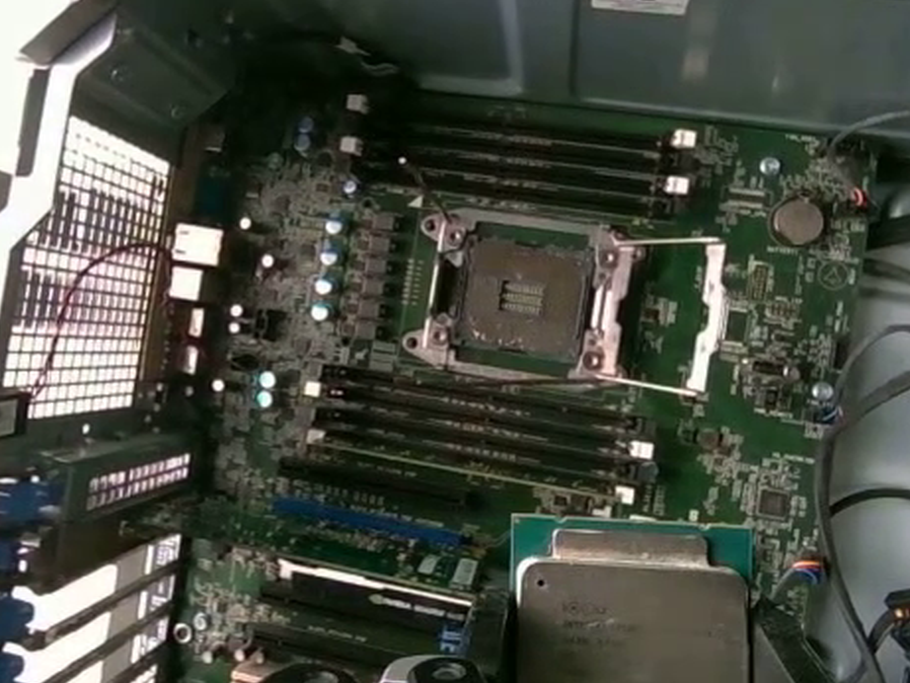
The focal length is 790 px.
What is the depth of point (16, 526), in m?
0.275
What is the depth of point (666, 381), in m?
0.340
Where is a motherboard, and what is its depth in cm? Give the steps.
Pixel: (478, 312)
Edge pixels: (199, 392), (812, 454)
Apparent size = sqrt((812 - 199)^2 + (454 - 392)^2) = 616 px
True size: about 27.6 cm
Depth = focal length * true size / apparent size = 790 * 27.6 / 616 = 35.4 cm
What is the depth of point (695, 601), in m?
0.145
